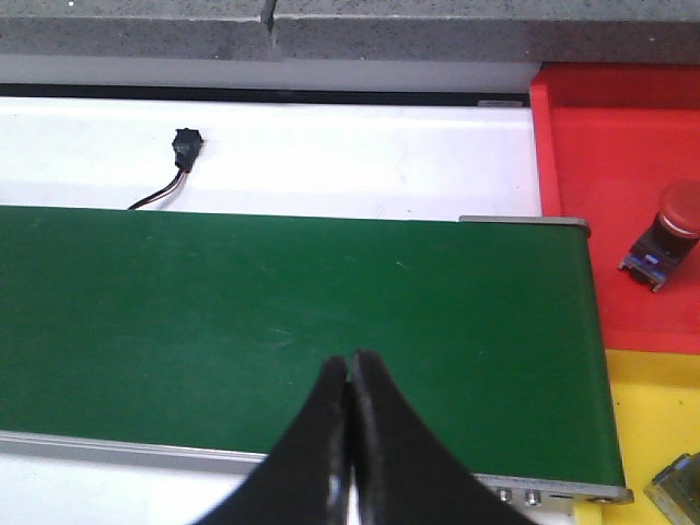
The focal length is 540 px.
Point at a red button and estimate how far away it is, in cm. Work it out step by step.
Position in the image: (679, 202)
Edge pixels: (679, 182), (679, 235)
Apparent size = 235 − 182 = 53 px
Real size ≈ 3.4 cm
Distance = focal length × real size ÷ apparent size = 540 × 3.4 ÷ 53 = 34.6 cm
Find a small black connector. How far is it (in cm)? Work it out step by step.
Position in the image: (188, 141)
Edge pixels: (171, 144), (198, 153)
Apparent size = √((198 − 171)² + (153 − 144)²) = 28 px
Real size ≈ 2.3 cm
Distance = focal length × real size ÷ apparent size = 540 × 2.3 ÷ 28 = 44.4 cm
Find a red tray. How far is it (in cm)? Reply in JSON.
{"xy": [616, 126], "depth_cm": 45.5}
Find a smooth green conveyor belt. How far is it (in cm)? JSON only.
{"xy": [156, 327], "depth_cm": 31.7}
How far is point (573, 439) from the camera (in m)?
0.267
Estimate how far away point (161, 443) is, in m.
0.283
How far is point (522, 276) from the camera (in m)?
0.315
